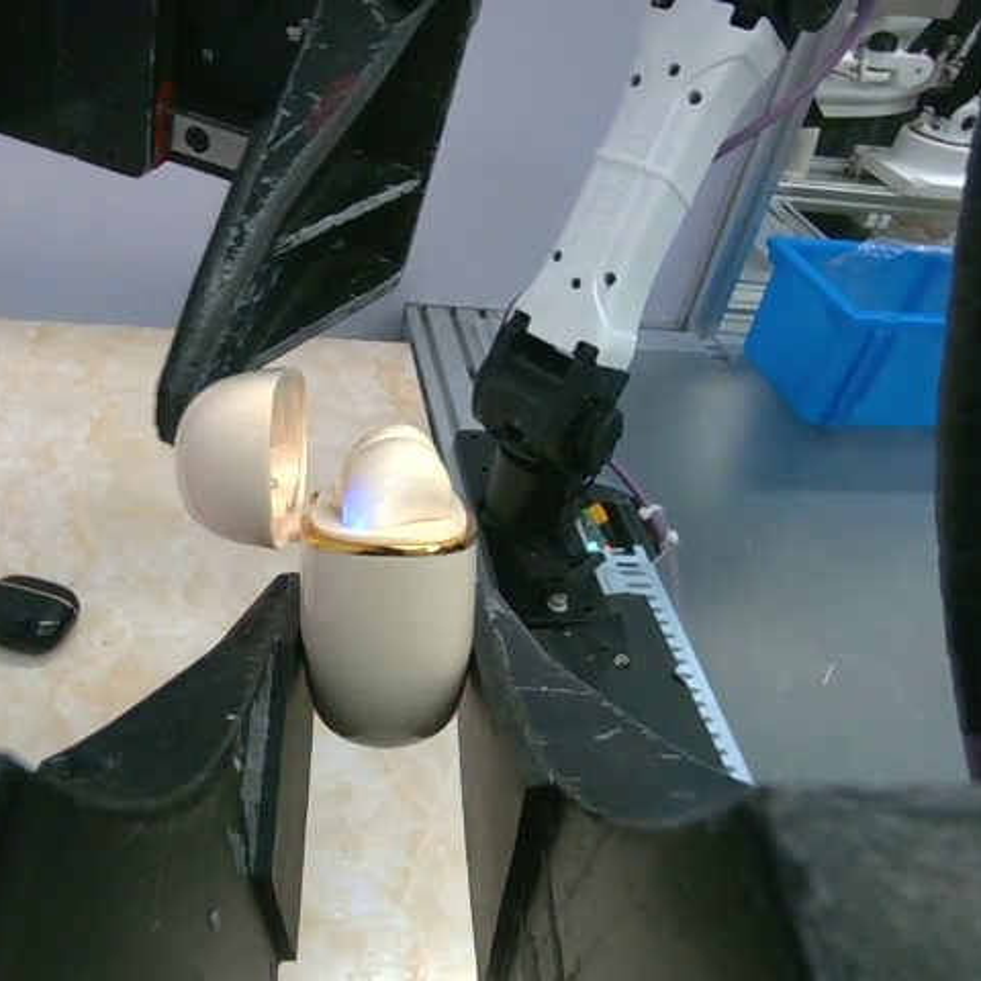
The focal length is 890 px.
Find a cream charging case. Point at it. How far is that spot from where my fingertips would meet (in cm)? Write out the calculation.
Where the fingertips would meet: pixel (382, 605), depth: about 14.9 cm
Cream charging case: pixel (383, 526), depth: about 10.4 cm
Forward = object depth - fingertip depth = 10.4 - 14.9 = -4.5 cm
Right of the fingertips: about 0.0 cm
Down from the fingertips: about -1.5 cm
Total distance = sqrt(forward^2 + right^2 + down^2) = sqrt((-4.5)^2 + 0.0^2 + (-1.5)^2) = 4.7 cm
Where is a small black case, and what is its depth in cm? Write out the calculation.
Location: (27, 608)
Opposite edges: (14, 648), (37, 578)
Apparent size = sqrt((37 - 14)^2 + (648 - 578)^2) = 74 px
Physical size: about 4.0 cm
Distance from the camera = focal length * physical size / apparent size = 890 * 4.0 / 74 = 48.1 cm
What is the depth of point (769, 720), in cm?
51.6
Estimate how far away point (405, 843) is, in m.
0.432
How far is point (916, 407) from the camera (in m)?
0.776
